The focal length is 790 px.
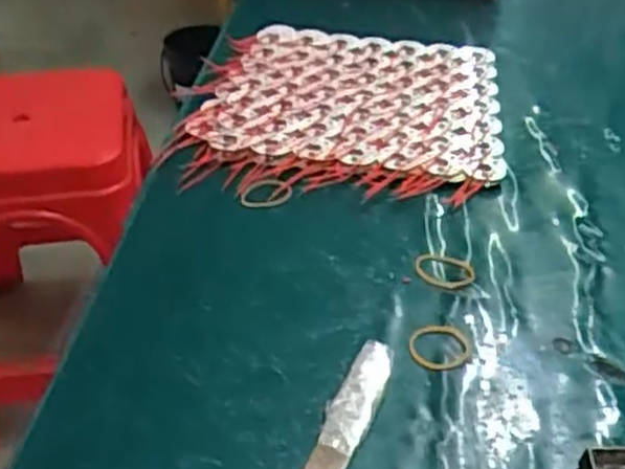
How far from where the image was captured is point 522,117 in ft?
2.039

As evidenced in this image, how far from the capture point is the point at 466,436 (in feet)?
1.264

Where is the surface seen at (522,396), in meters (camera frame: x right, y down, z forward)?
(0.109, 0.084, 0.406)

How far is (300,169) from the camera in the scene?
553mm

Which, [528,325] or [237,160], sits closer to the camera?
[528,325]

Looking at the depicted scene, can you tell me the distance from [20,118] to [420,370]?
32.46 inches

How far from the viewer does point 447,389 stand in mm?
408

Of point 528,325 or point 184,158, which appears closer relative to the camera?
point 528,325

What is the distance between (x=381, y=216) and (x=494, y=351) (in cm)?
13.0

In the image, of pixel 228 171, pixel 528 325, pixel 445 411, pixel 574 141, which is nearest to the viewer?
pixel 445 411

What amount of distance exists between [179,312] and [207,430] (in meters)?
0.081

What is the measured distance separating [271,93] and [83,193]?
1.429 feet

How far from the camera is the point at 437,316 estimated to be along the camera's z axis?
17.74 inches

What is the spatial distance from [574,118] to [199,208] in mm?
307

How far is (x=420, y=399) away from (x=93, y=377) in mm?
169

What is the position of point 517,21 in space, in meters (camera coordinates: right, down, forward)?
(0.207, -0.214, 0.794)

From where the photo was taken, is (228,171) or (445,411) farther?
(228,171)

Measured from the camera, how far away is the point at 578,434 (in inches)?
15.22

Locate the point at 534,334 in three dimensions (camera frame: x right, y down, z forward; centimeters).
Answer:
(12.5, 5.6, 44.1)

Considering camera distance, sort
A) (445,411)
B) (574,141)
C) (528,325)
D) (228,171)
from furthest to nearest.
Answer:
(574,141), (228,171), (528,325), (445,411)

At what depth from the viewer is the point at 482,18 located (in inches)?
31.16

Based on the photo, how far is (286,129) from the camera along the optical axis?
58.8cm

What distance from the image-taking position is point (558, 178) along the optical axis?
566 mm
